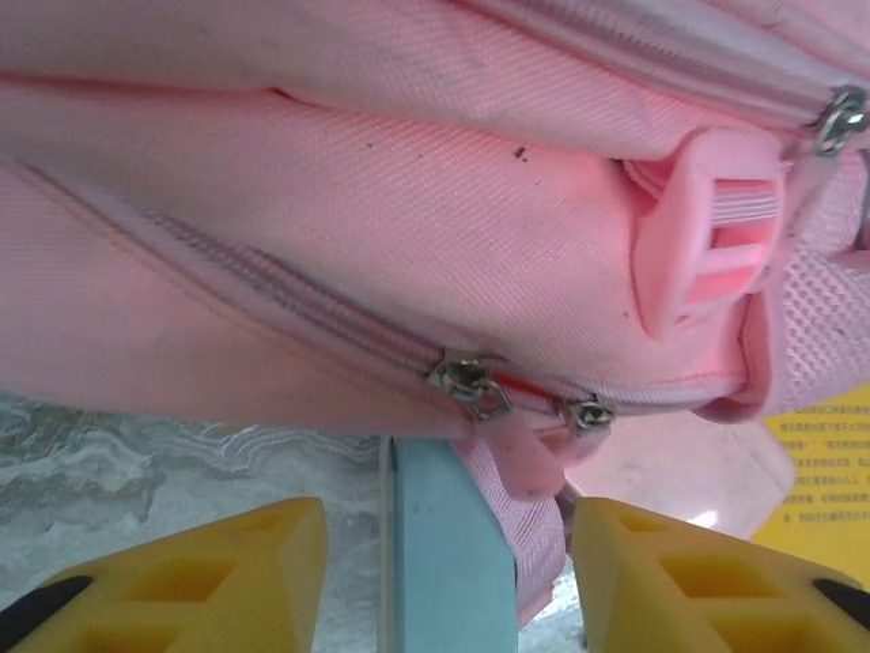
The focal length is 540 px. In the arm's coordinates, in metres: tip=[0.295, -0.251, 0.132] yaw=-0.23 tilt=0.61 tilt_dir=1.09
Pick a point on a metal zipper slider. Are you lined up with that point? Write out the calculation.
Metal zipper slider: pixel (844, 119)
Going straight down, the gripper lands at: (414, 481)
Error right in the image ≈ 0.072 m
Error up in the image ≈ 0.073 m
Image right, in the arm's axes = (cos(yaw), sin(yaw)) = (cos(-0.23), sin(-0.23)) = (0.974, -0.228)
Image up, in the arm's axes = (-sin(yaw), cos(yaw)) = (0.228, 0.974)
Move = error right × image right + error up × image up = 0.072 × (0.974, -0.228) + 0.073 × (0.228, 0.974) = (0.087, 0.055) m
Goal = tip + move = (0.295, -0.251) + (0.087, 0.055) = (0.382, -0.196) m
Length of the move = √(0.087² + 0.055²) = 0.103 m
Lined up (within 0.02 m)? 0.103 ≥ 0.02, so no
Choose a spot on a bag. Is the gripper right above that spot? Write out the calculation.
Bag: pixel (514, 225)
Going straight down, the gripper lands at: (414, 481)
Error right in the image ≈ 0.010 m
Error up in the image ≈ 0.052 m
Image right, in the arm's axes = (cos(yaw), sin(yaw)) = (cos(-0.23), sin(-0.23)) = (0.974, -0.228)
Image up, in the arm's axes = (-sin(yaw), cos(yaw)) = (0.228, 0.974)
Move = error right × image right + error up × image up = 0.010 × (0.974, -0.228) + 0.052 × (0.228, 0.974) = (0.022, 0.048) m
Goal = tip + move = (0.295, -0.251) + (0.022, 0.048) = (0.317, -0.203) m
Length of the move = √(0.022² + 0.048²) = 0.053 m
Lined up (within 0.02 m)? 0.053 ≥ 0.02, so no
